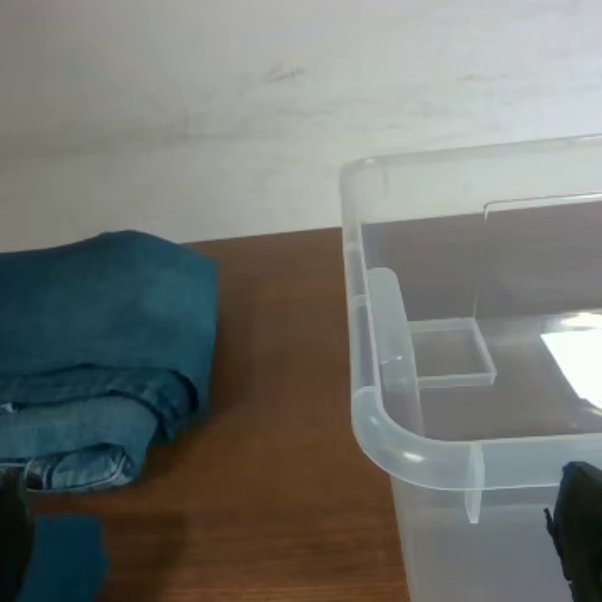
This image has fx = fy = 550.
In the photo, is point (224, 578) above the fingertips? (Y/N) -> N
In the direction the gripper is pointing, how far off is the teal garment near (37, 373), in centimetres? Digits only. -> 23
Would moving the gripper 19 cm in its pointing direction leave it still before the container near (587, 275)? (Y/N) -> Y
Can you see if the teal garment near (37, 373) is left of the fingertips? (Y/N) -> Y
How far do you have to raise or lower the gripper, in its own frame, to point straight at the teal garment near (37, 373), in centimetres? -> down: 13
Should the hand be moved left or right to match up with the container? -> right
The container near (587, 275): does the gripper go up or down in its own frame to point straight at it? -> down
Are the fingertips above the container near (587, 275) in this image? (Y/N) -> N
